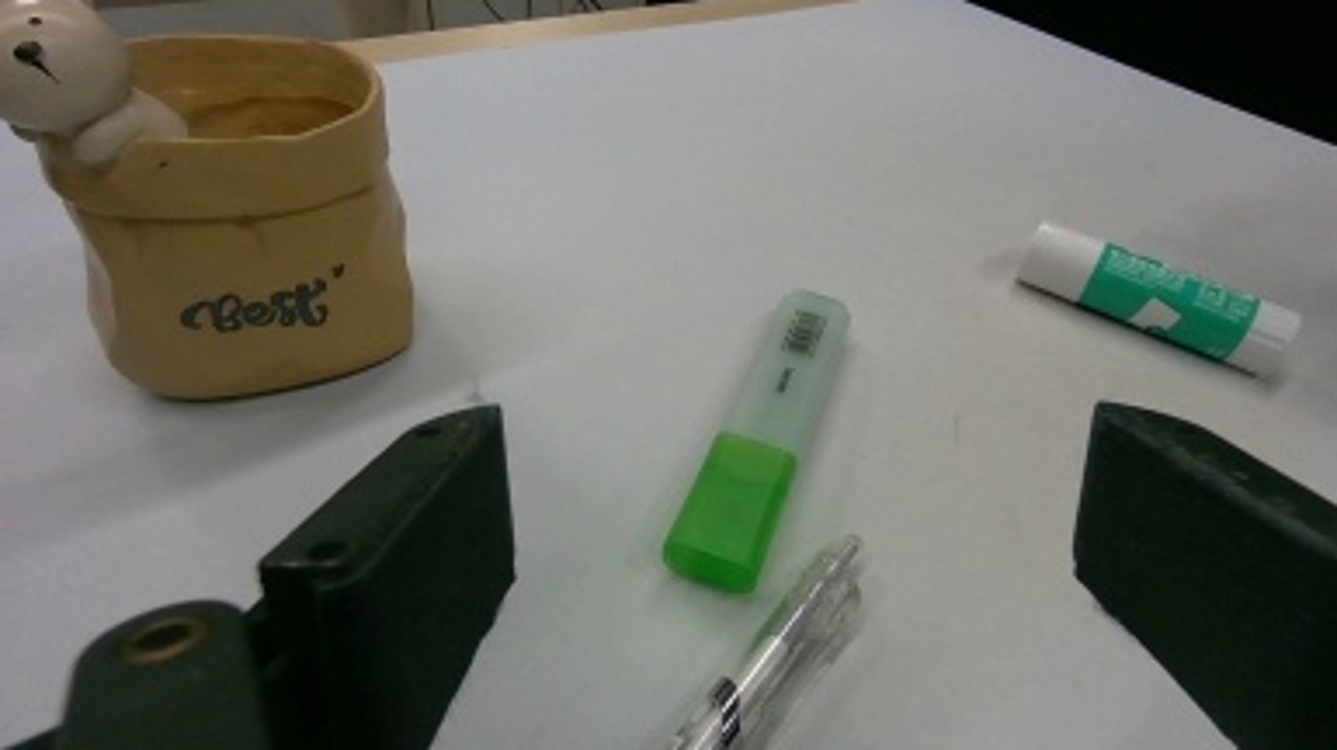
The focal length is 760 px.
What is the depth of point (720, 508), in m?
0.19
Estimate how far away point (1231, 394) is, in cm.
27.6
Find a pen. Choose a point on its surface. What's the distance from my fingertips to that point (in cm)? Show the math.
Where the fingertips would meet: at (800, 443), depth ≈ 11.4 cm
Pen: at (734, 720), depth ≈ 16.0 cm
Forward = object depth - fingertip depth = 16.0 - 11.4 = 4.6 cm
Right of the fingertips ≈ -1.0 cm
Down from the fingertips ≈ 6.2 cm
Distance = sqrt(forward^2 + right^2 + down^2) = sqrt(4.6^2 + (-1.0)^2 + 6.2^2) = 7.8 cm
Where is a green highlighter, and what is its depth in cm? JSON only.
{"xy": [717, 539], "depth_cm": 18.2}
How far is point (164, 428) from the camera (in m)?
0.20
